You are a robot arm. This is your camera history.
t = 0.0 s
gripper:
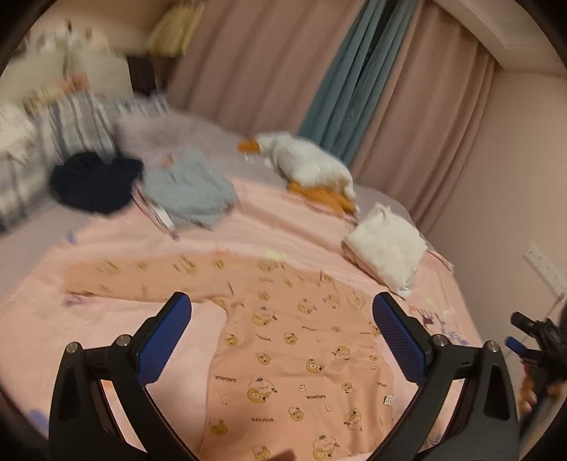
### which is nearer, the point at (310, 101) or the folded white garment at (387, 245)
the folded white garment at (387, 245)

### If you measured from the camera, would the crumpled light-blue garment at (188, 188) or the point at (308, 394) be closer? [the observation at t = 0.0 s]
the point at (308, 394)

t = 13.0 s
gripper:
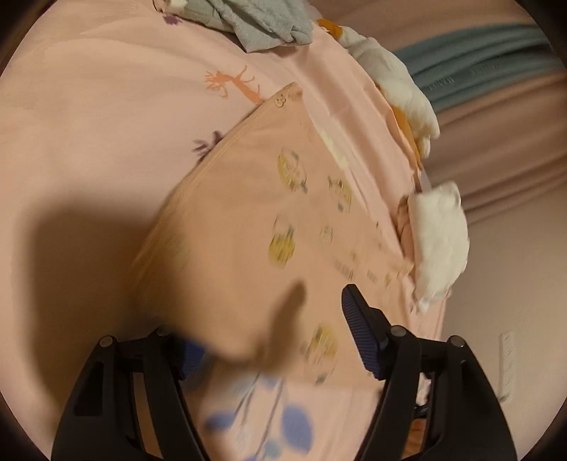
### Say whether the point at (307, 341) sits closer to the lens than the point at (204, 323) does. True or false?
false

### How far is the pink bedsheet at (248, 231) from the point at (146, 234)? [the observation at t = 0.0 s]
29 centimeters

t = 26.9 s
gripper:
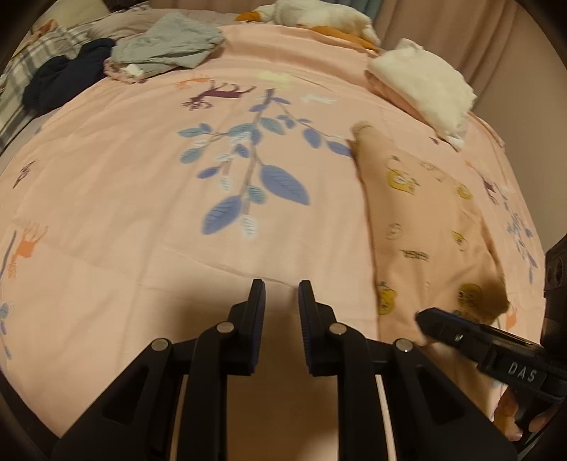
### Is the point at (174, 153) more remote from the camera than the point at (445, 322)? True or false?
true

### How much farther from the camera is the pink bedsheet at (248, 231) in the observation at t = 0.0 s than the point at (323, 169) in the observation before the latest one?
40 centimeters

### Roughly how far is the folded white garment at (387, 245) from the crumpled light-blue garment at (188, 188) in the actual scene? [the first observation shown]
63 centimeters

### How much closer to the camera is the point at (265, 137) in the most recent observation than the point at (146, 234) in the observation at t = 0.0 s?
21 centimeters

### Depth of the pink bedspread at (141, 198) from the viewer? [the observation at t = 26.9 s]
16 centimeters

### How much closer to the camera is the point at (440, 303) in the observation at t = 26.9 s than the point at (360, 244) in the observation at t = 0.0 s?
51 centimeters

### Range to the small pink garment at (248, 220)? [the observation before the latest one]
14 centimeters

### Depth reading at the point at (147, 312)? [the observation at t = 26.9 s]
11 centimeters

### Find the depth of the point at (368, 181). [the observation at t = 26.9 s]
20 centimeters

